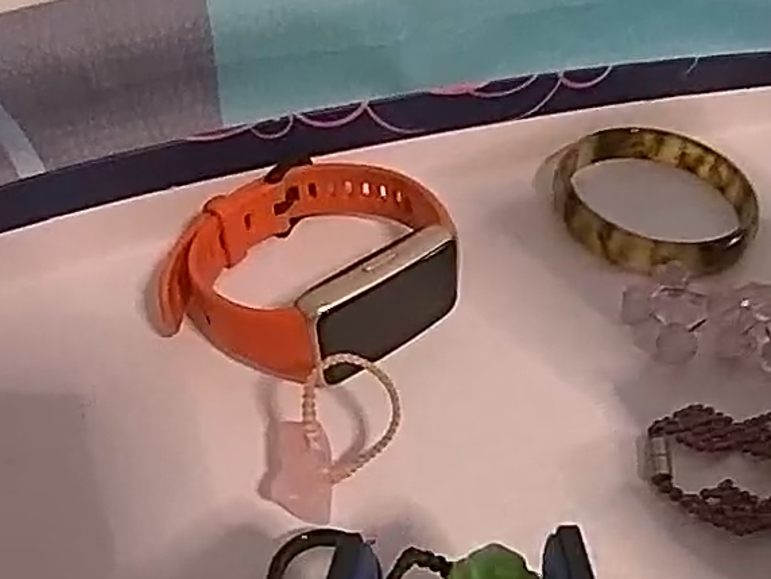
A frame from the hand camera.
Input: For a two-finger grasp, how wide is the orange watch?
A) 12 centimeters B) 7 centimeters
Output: B
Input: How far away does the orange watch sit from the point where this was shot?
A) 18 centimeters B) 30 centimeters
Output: A
